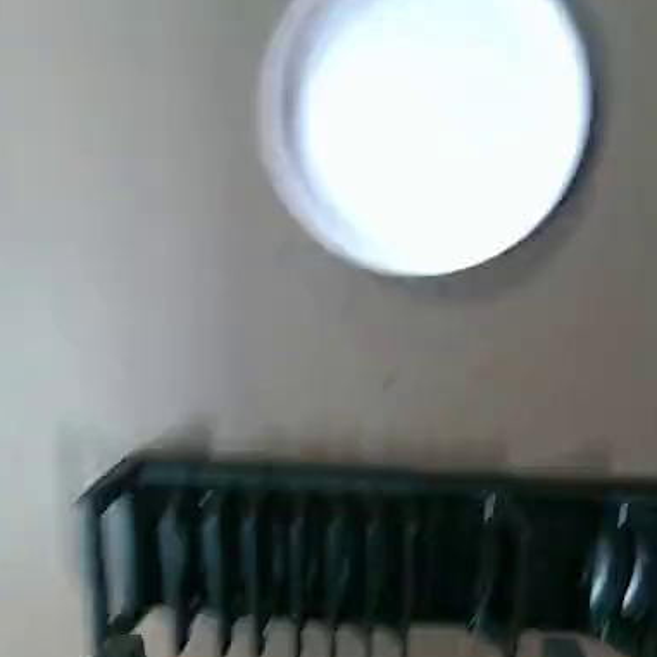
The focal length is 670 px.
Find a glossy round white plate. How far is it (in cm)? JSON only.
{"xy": [426, 114], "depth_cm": 40.5}
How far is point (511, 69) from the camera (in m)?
0.395
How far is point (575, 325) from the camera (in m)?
0.436
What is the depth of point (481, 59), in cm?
39.4
